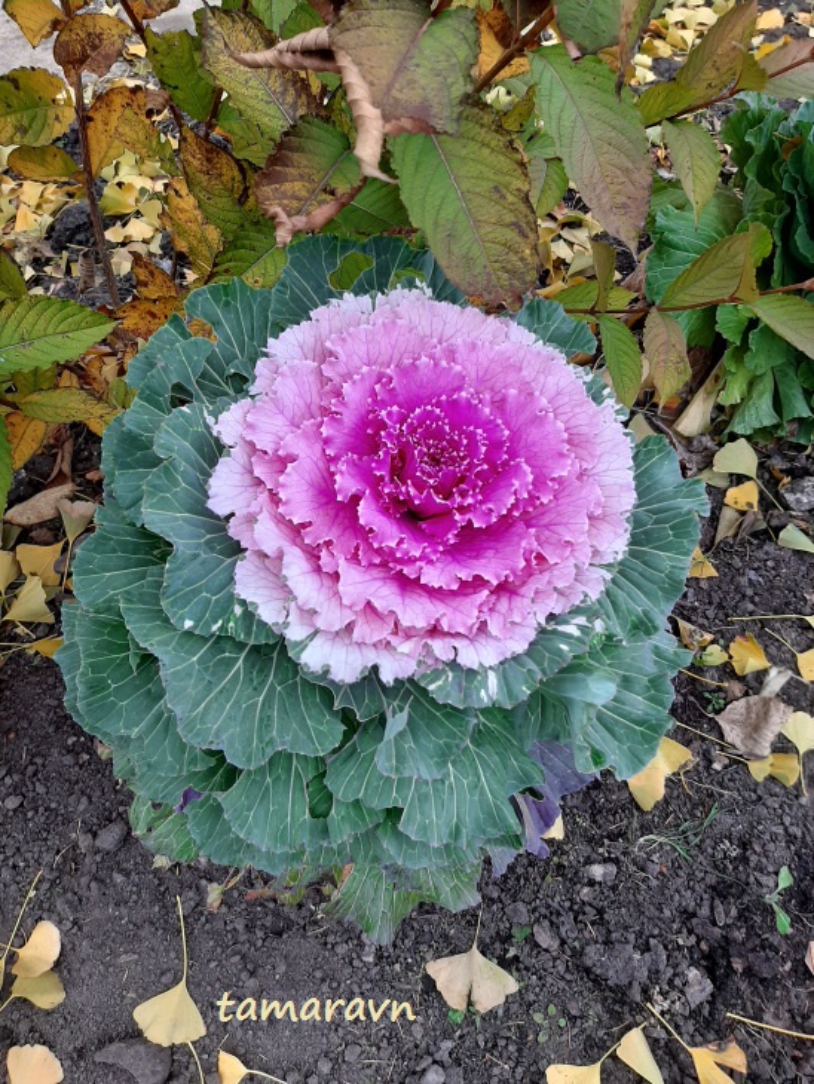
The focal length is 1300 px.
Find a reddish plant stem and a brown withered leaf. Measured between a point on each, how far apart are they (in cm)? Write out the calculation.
Reddish plant stem: at (91, 196), depth ≈ 102.2 cm
Brown withered leaf: at (190, 229), depth ≈ 91.1 cm
Gap in the image plane ≈ 11.0 cm
Depth gap = 102.2 − 91.1 = 11.1 cm
Distance = √(gap in the image plane² + depth gap²) = √(11.0² + 11.1²) = 15.6 cm
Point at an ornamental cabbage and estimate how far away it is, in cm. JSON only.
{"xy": [375, 582], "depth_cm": 74.4}
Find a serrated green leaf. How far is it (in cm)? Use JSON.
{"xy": [232, 689], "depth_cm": 77.1}
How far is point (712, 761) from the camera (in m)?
1.238
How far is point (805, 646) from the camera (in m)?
1.323
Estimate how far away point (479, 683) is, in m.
0.746
